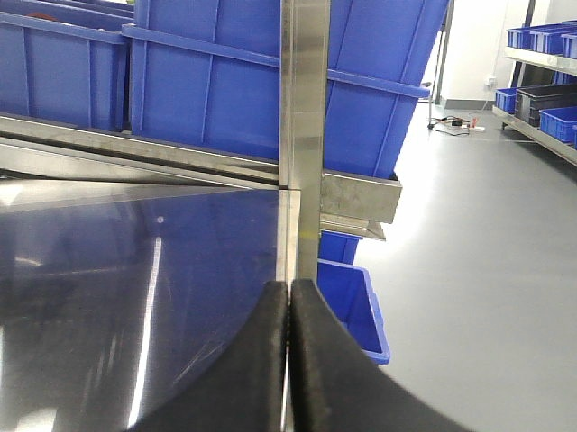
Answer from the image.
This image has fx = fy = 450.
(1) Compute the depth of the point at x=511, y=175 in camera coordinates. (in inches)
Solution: Roughly 125.7 in.
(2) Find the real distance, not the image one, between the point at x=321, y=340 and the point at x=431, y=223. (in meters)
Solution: It's about 2.491 m.
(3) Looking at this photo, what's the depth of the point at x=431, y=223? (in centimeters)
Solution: 244.5 cm, roughly.
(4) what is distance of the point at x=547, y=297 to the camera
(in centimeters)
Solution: About 182.9 cm from the camera.
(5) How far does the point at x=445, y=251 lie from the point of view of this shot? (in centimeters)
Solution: About 216.5 cm.
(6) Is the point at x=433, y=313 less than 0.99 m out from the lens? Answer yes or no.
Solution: No.
